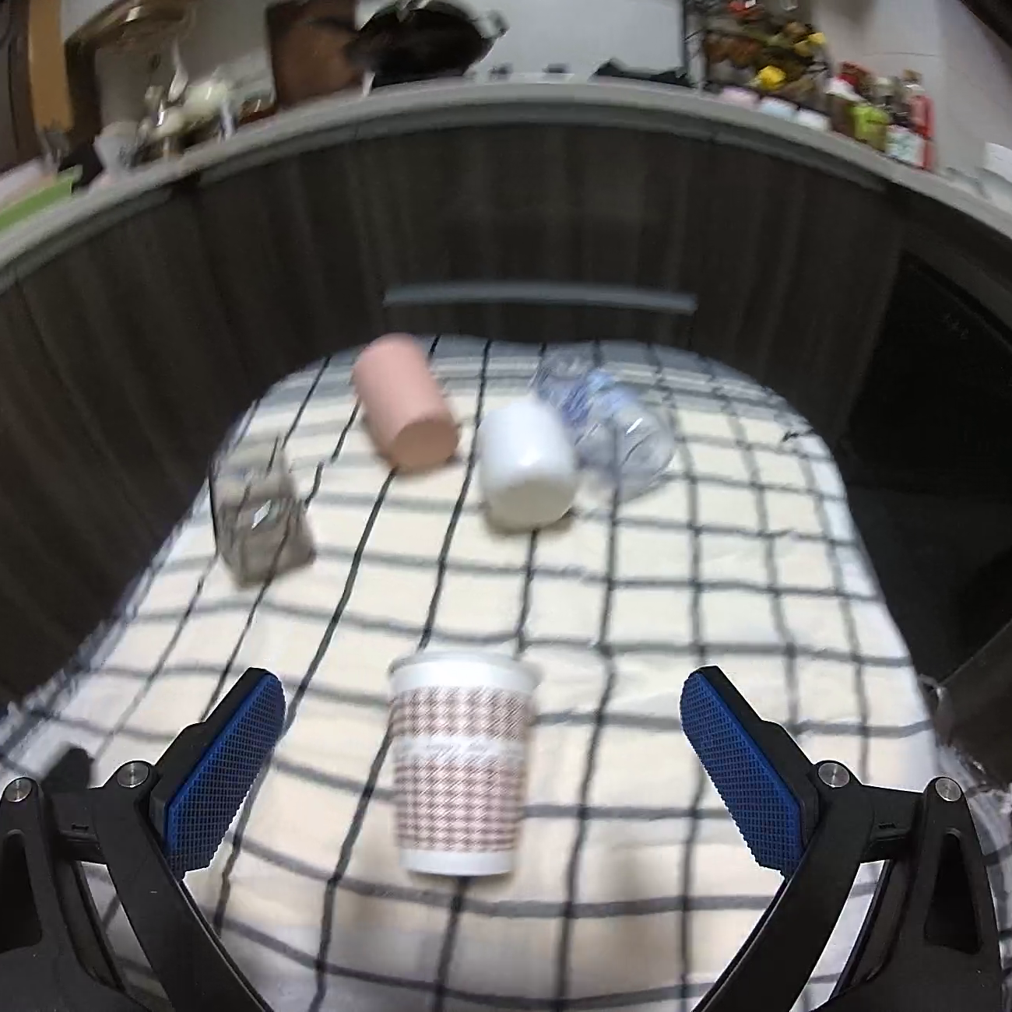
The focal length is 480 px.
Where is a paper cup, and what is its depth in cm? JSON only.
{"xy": [464, 760], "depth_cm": 17.7}
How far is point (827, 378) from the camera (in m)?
0.79
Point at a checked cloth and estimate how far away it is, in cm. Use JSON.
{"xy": [708, 591], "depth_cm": 28.9}
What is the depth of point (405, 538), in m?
0.34
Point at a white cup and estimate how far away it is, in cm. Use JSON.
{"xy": [525, 462], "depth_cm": 29.7}
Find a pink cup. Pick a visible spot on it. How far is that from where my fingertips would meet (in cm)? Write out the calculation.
Where the fingertips would meet: at (486, 666), depth ≈ 12.9 cm
Pink cup: at (405, 412), depth ≈ 34.8 cm
Forward = object depth - fingertip depth = 34.8 - 12.9 = 21.9 cm
Right of the fingertips ≈ -5.9 cm
Down from the fingertips ≈ -12.8 cm
Distance = √(forward² + right² + down²) = √(21.9² + (-5.9)² + (-12.8)²) = 26.0 cm
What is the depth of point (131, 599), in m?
0.31
